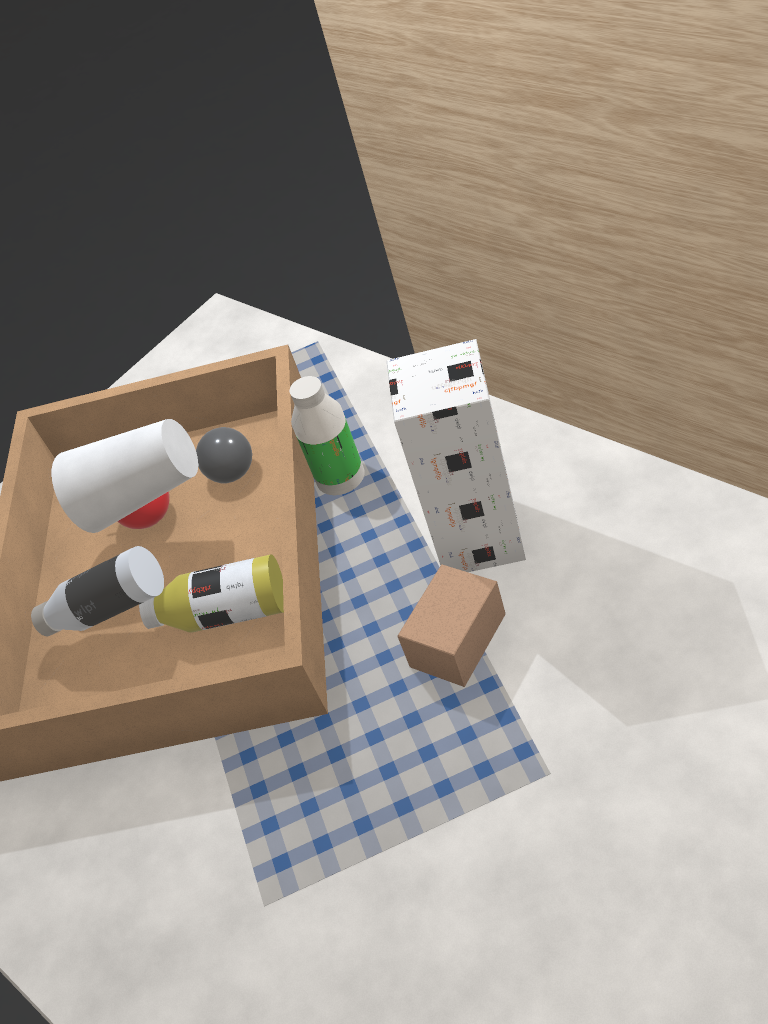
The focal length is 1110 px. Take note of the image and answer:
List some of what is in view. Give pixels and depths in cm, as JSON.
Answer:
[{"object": "bottle", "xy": [325, 438], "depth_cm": 103.5}]

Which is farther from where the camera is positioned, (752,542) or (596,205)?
(596,205)

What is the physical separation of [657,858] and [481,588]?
250 mm

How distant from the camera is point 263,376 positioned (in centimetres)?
115.5

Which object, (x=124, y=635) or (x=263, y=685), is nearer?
(x=263, y=685)

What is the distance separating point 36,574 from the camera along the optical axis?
110.5cm

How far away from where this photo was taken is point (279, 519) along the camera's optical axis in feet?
3.56

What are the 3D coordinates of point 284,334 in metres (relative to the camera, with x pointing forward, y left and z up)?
(1.281, 0.115, 0.205)

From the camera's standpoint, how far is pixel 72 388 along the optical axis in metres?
2.72

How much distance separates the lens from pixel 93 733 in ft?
3.02

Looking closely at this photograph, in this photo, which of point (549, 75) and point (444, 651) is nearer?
point (444, 651)

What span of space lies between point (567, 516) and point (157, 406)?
1.487 feet

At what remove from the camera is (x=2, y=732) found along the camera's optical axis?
2.978ft

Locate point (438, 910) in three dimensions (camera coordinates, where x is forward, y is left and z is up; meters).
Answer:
(0.799, -0.039, -0.287)

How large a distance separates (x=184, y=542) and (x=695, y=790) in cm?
53.9

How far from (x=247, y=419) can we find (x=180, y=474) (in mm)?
211

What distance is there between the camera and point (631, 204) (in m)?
1.24

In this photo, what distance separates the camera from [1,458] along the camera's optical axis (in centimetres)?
261.1
